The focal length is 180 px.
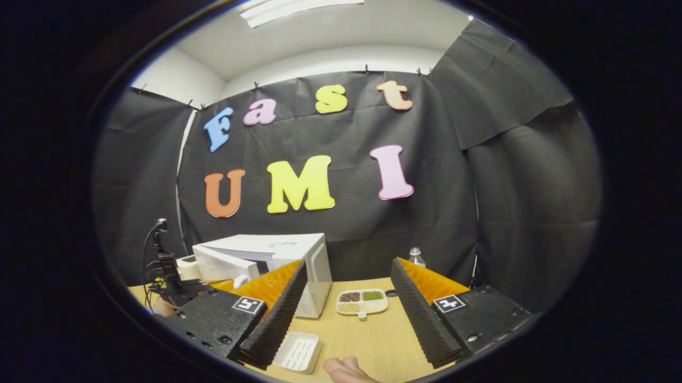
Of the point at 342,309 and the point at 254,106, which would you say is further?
the point at 254,106

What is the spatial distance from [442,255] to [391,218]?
34.2cm

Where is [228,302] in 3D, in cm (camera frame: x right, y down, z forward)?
(-6.1, 6.5, 5.6)

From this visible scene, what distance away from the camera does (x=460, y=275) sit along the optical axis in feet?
2.06

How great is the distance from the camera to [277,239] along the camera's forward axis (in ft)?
1.83

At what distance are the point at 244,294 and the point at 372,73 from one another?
131.4 centimetres

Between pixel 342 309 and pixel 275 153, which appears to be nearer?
pixel 342 309

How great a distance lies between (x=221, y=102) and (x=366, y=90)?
106.5cm

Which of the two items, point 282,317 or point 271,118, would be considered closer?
point 282,317

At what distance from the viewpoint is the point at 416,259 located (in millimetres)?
402

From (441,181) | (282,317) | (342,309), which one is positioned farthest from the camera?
(441,181)

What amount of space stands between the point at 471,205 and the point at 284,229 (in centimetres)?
94.6

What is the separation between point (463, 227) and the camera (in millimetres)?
661

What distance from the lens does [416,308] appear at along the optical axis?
7.4 centimetres

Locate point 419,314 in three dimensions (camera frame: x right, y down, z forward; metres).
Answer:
(0.044, 0.079, 0.068)

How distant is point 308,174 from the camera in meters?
0.83

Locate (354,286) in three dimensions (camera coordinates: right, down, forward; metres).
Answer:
(0.042, 0.408, 0.578)

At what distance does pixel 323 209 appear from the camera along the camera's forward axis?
799mm

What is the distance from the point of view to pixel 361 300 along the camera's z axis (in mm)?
448

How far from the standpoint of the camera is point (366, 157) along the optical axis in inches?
31.92

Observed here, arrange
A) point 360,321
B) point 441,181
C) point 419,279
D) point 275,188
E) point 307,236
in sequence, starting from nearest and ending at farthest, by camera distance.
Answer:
1. point 419,279
2. point 360,321
3. point 307,236
4. point 441,181
5. point 275,188

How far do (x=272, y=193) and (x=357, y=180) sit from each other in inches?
17.69

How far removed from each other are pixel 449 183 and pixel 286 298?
2.774ft
